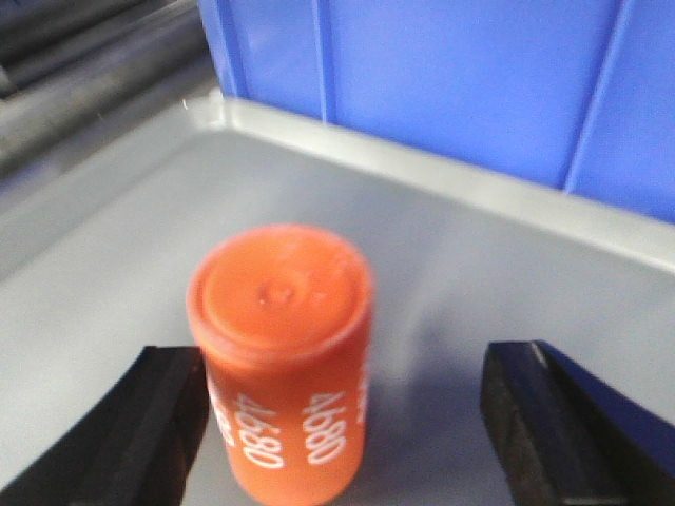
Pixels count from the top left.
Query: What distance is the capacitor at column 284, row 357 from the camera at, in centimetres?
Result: Looks like 11.1 centimetres.
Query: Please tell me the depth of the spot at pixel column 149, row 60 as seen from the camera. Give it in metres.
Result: It's 0.374 metres away.
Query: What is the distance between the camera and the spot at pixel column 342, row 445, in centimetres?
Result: Estimated at 14.5 centimetres.
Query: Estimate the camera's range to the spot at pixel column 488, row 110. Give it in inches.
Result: That's 9.5 inches.
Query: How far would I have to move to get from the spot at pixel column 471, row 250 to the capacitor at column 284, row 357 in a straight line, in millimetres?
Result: I'd say 150 millimetres.
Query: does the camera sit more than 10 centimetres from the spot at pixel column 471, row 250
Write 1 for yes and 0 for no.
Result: 1
